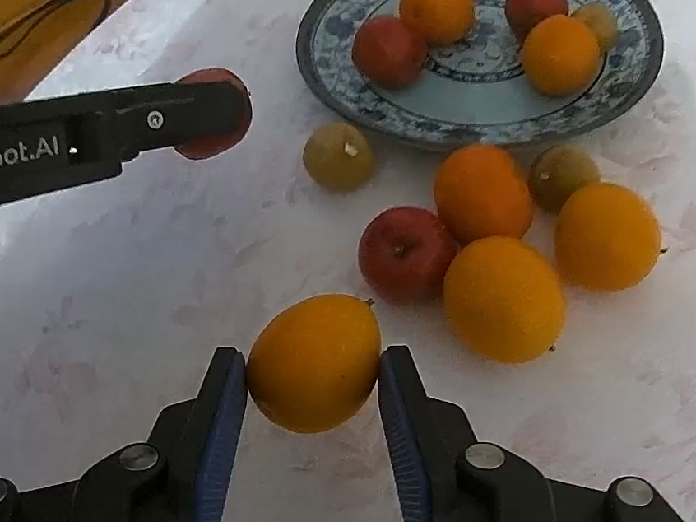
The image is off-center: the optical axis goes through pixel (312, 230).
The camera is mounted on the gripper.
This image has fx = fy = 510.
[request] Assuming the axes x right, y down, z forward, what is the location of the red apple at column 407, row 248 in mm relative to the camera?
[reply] (29, 4, 150)
